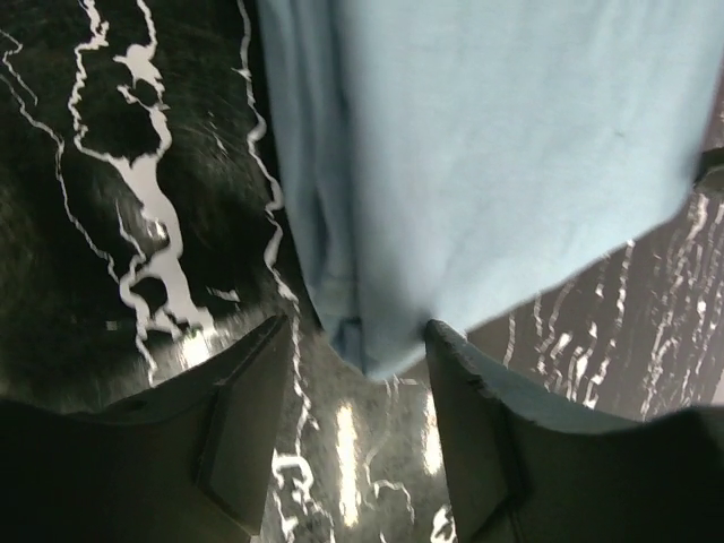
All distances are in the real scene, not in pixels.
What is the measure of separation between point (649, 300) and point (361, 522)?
312 mm

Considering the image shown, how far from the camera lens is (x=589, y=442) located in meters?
0.045

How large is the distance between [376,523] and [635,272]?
270 mm

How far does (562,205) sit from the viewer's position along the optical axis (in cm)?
19.1

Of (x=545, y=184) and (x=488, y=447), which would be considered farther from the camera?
(x=545, y=184)

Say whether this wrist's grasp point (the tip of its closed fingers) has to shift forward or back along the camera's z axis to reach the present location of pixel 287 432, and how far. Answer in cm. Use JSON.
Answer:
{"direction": "forward", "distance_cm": 3.7}

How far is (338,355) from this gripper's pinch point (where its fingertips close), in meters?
0.034

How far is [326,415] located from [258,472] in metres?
0.101

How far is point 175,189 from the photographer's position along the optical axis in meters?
0.132

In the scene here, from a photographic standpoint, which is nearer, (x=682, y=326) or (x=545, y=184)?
(x=545, y=184)

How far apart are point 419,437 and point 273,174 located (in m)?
0.166

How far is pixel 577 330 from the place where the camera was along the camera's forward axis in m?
0.316

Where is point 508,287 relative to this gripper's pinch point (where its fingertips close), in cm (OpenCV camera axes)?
(6.3, -1.4, 3.8)

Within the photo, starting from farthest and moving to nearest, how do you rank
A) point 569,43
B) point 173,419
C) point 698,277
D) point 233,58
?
point 698,277 → point 569,43 → point 233,58 → point 173,419

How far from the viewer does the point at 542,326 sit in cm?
28.4

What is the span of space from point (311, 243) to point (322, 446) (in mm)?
102

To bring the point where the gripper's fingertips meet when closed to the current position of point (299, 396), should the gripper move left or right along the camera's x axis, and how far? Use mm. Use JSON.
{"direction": "left", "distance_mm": 25}

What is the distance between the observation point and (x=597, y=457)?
0.044 meters

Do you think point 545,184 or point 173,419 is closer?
point 173,419

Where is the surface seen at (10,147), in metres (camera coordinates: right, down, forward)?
(-0.086, -0.031, 0.107)

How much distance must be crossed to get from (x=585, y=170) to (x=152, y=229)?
0.176 metres

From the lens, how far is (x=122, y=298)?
0.132m

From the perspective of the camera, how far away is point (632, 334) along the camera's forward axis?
38.3 cm

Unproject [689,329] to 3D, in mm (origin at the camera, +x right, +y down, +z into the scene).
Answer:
(355, 59, 476)

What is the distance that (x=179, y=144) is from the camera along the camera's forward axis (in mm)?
129

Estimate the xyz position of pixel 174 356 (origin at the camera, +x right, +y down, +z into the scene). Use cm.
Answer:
(-6.3, 2.7, 14.7)

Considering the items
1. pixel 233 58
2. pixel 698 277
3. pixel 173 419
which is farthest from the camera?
pixel 698 277
